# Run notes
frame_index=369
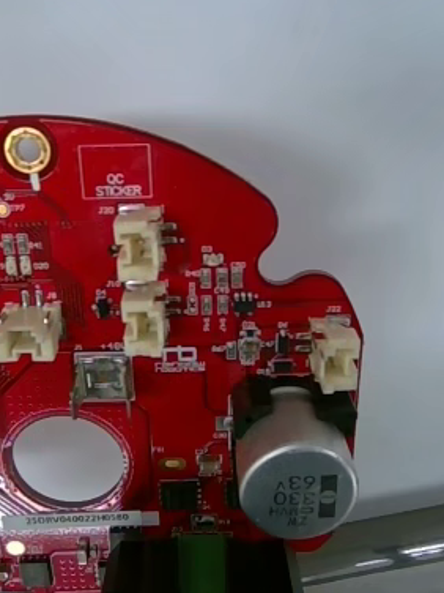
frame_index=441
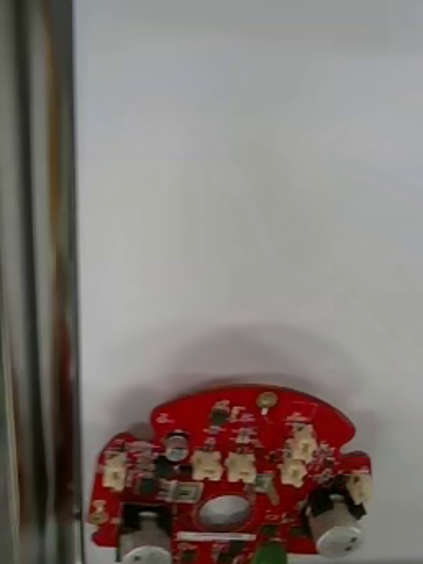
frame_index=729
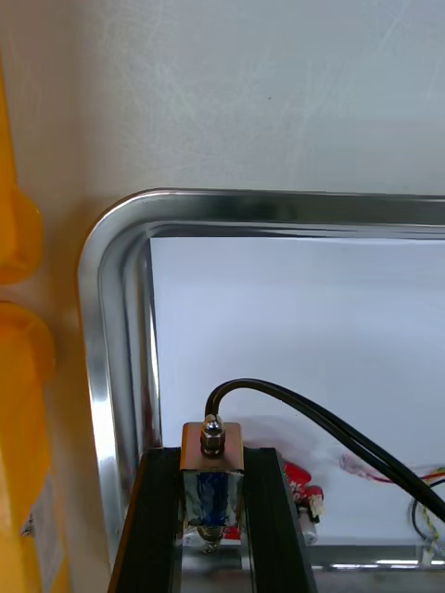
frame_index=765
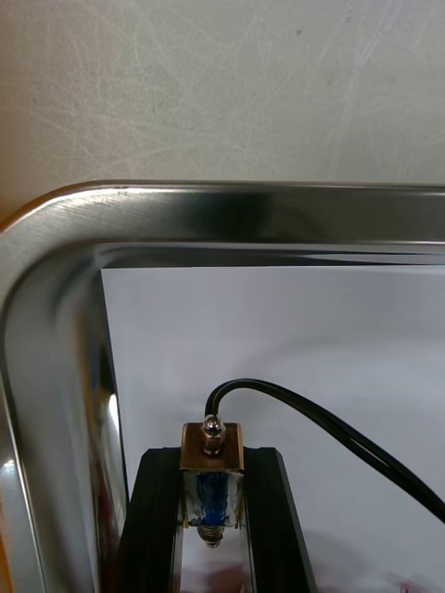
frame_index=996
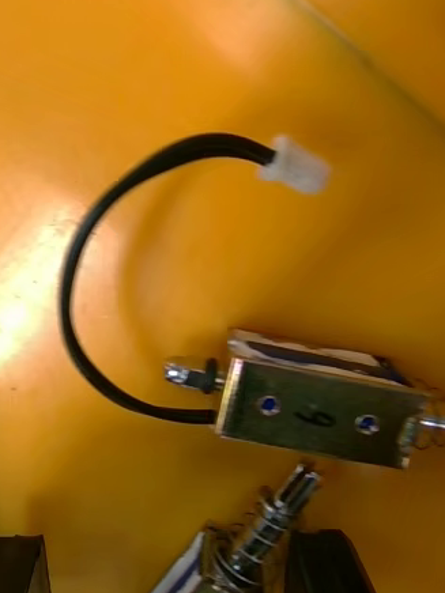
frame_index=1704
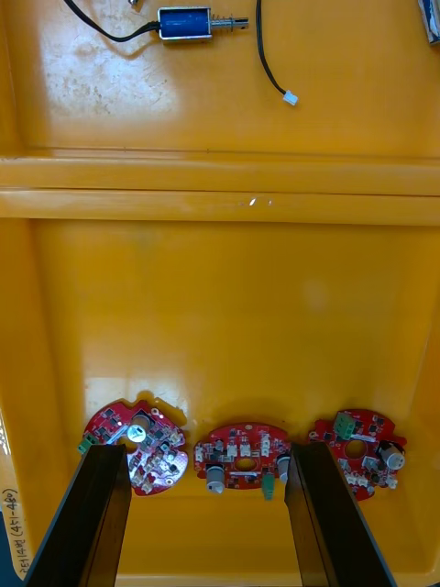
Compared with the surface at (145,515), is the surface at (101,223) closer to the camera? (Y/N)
Y

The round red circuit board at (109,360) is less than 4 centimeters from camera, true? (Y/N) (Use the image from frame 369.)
N

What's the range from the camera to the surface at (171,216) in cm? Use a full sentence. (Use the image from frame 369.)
Measured from the camera, the surface at (171,216) is 8.8 centimeters away.

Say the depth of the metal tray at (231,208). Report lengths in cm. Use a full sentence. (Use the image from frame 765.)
The metal tray at (231,208) is at a depth of 7.3 centimeters.

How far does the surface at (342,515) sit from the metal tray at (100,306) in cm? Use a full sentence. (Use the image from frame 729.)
Measured point to point, the metal tray at (100,306) and the surface at (342,515) are 20.7 centimeters apart.

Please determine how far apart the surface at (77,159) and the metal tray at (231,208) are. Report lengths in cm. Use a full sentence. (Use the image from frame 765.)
Between the surface at (77,159) and the metal tray at (231,208), the distance is 5.2 centimeters.

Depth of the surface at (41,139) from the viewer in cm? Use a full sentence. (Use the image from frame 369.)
Judging by eye, the surface at (41,139) is 8.2 centimeters from the camera.

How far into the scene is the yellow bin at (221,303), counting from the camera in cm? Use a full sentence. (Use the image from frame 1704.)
The photo places the yellow bin at (221,303) at a depth of 27.1 centimeters.

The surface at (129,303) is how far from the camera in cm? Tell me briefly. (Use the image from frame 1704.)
The surface at (129,303) is at a depth of 27.0 centimeters.

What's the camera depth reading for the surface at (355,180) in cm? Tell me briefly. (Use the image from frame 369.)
The depth of the surface at (355,180) is 12.4 centimeters.

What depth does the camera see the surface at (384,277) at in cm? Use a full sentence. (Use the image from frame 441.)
The range from the camera to the surface at (384,277) is 20.1 centimeters.

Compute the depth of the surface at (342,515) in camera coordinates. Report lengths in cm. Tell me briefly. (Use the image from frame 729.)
The surface at (342,515) is at a depth of 23.2 centimeters.

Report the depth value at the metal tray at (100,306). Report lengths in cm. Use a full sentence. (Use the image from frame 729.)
Measured from the camera, the metal tray at (100,306) is 15.3 centimeters away.

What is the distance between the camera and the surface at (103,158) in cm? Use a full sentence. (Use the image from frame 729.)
Measured from the camera, the surface at (103,158) is 16.1 centimeters away.

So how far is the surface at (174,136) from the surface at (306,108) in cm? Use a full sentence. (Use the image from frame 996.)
The direct distance between the surface at (174,136) and the surface at (306,108) works out to 2.2 centimeters.

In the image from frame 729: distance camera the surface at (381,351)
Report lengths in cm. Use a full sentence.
The z-distance from the camera to the surface at (381,351) is 19.1 centimeters.

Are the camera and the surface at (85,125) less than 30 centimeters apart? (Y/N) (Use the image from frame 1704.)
Y

